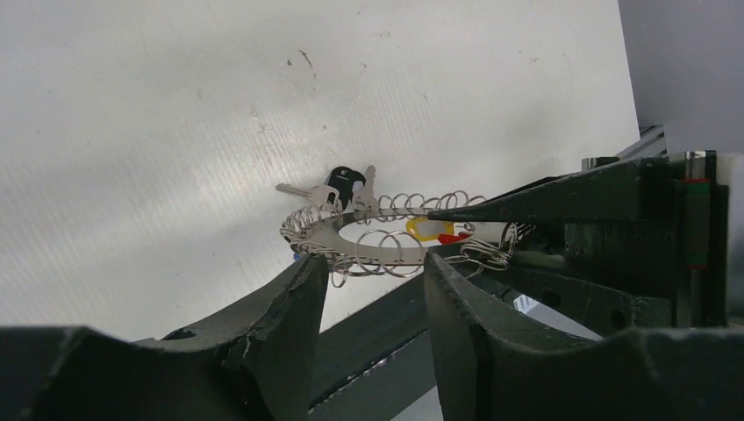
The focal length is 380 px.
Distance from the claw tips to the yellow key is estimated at 7.8 cm.
